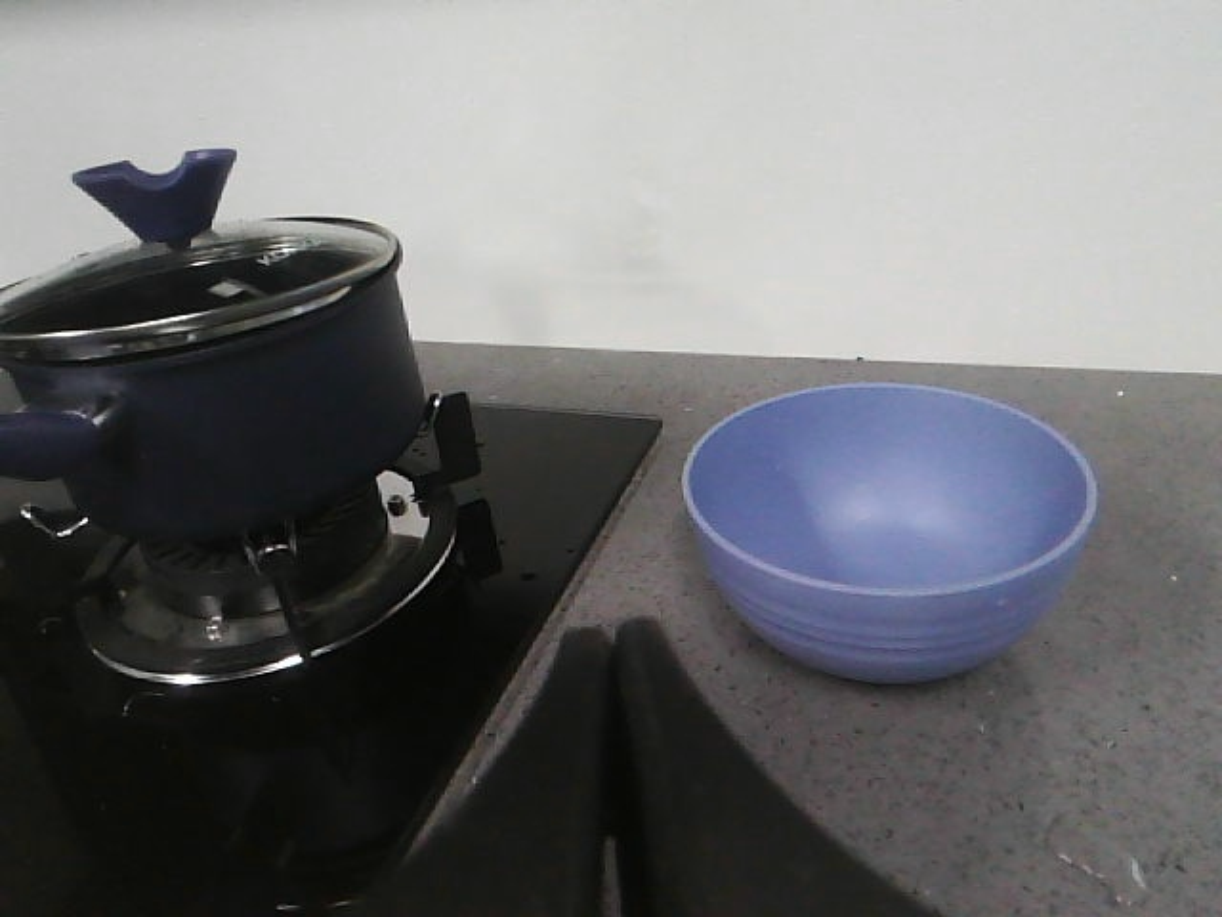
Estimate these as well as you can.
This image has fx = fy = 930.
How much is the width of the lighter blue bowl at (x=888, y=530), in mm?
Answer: 127 mm.
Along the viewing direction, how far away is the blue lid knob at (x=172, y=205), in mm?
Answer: 385 mm.
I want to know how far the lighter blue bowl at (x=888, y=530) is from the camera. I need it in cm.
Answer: 41.6 cm.
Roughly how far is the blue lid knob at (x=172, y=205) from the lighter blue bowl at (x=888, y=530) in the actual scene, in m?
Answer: 0.333 m.
